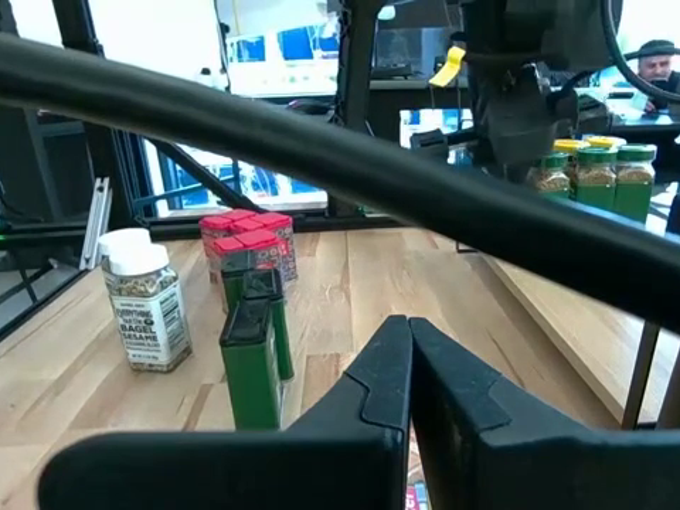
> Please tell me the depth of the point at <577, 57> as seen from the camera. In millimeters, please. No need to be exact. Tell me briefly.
The camera is 337 millimetres from the point at <577, 57>.
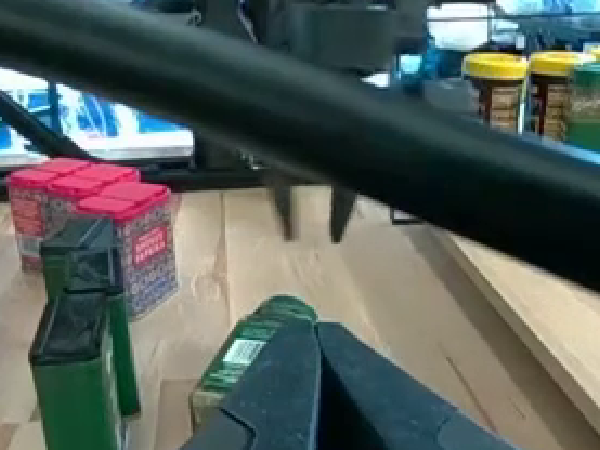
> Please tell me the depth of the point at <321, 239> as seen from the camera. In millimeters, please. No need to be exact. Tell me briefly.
The camera is 616 millimetres from the point at <321, 239>.
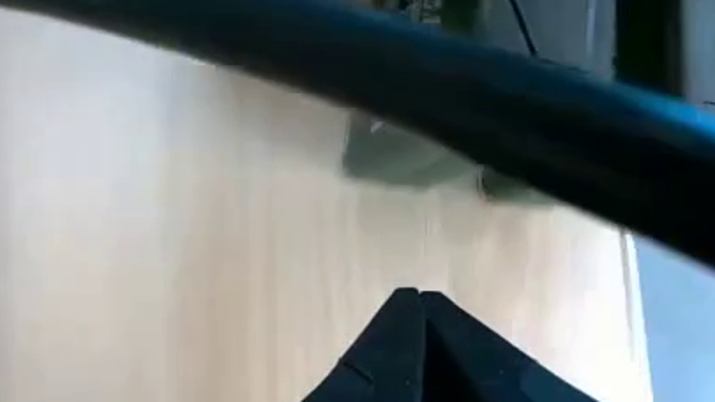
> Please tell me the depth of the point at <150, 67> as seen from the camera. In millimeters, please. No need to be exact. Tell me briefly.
The camera is 164 millimetres from the point at <150, 67>.
